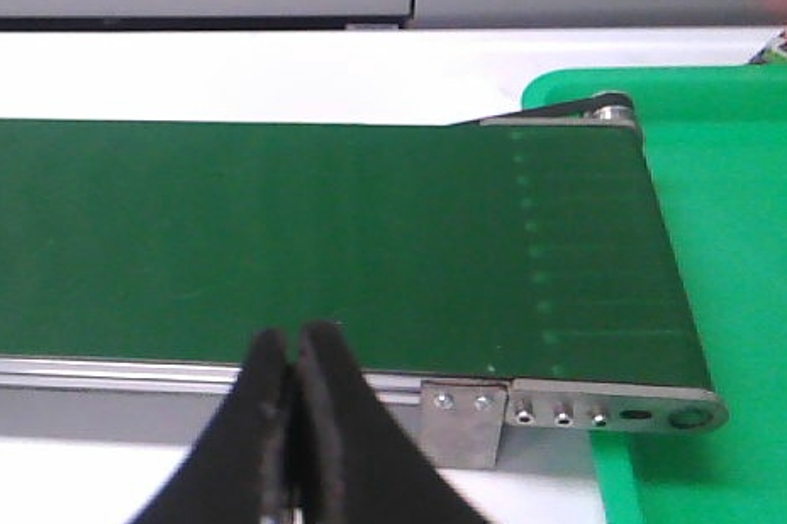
wrist cam says up or down from the gripper axis for the green tray seen at (728,506)? Answer: down
In the approach direction, what's the distance between the fingertips and the green tray seen at (728,506)? Answer: 0.184 meters
State the lateral offset of the green tray seen at (728,506) with respect to the gripper tips. Answer: 0.180 meters right
